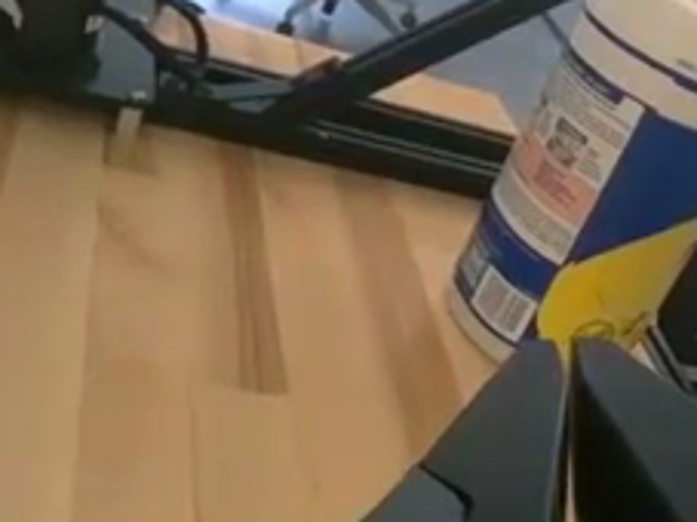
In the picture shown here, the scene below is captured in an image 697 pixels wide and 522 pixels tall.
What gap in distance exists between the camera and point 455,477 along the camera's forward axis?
0.073 meters

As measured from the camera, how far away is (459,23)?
0.591 meters

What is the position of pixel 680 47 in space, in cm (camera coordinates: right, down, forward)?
(14.7, -9.4, 42.0)

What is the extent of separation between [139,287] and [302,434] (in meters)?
0.106

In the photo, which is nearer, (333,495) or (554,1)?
(333,495)

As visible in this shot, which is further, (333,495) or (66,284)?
(66,284)

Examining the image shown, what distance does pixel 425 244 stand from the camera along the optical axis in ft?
1.963

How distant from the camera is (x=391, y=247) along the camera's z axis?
0.581 metres

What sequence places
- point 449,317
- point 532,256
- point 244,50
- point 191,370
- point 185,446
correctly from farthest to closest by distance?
1. point 244,50
2. point 449,317
3. point 532,256
4. point 191,370
5. point 185,446

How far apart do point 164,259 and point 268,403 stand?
0.332ft

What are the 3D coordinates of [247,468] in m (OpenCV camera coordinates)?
(-0.038, 0.081, 0.409)

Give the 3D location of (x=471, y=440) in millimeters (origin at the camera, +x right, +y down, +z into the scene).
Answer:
(10, 14, 79)

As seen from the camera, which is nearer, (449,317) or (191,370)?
(191,370)

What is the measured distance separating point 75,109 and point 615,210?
312mm

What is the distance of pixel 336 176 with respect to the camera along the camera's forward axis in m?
0.628

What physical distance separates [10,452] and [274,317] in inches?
5.77

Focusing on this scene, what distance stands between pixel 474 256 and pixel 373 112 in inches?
7.27

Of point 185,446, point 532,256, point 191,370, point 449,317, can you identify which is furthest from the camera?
point 449,317

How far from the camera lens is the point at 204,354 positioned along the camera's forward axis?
0.455m

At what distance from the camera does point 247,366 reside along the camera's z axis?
0.456 m

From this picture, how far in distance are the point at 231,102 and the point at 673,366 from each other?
1.011 feet

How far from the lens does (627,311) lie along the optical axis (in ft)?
1.621

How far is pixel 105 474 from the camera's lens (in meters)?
0.384
